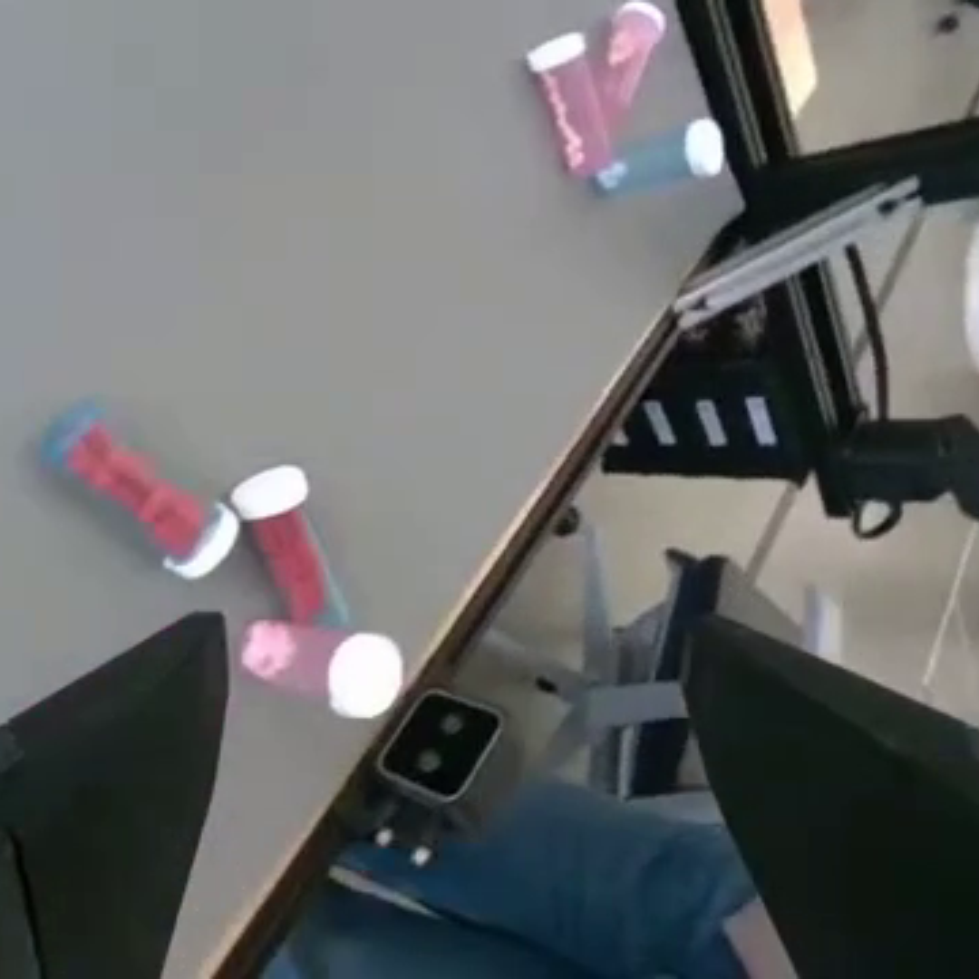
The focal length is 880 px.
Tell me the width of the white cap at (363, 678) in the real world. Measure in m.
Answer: 0.025 m
